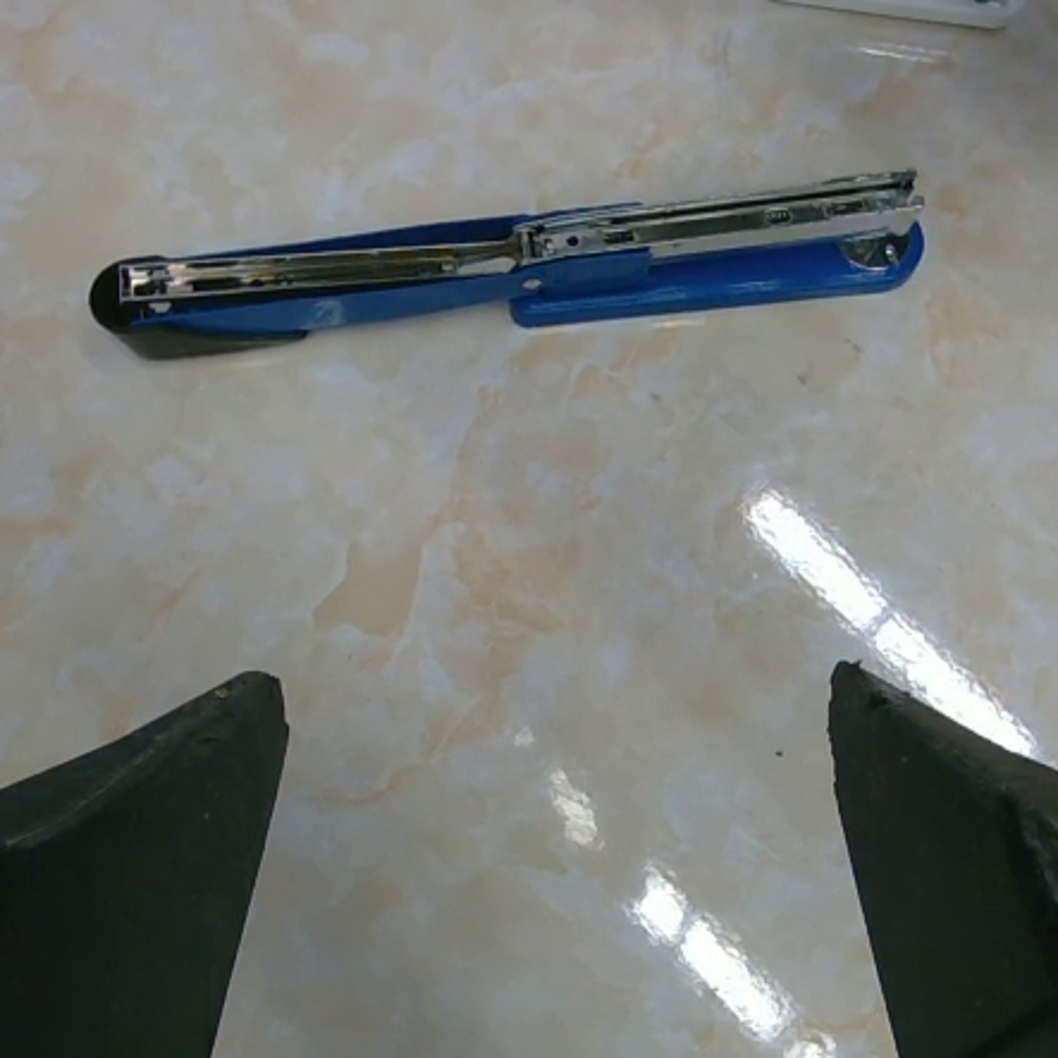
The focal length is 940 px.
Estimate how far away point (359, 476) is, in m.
0.319
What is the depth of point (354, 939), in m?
0.288
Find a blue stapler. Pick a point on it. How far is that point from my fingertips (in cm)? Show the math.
Where the fingertips would meet: pixel (550, 695), depth ≈ 14.9 cm
Blue stapler: pixel (844, 237), depth ≈ 32.9 cm
Forward = object depth − fingertip depth = 32.9 − 14.9 = 18.0 cm
Right of the fingertips ≈ 10.5 cm
Down from the fingertips ≈ -13.9 cm
Total distance = √(forward² + right² + down²) = √(18.0² + 10.5² + (-13.9)²) = 25.0 cm
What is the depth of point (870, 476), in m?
0.327
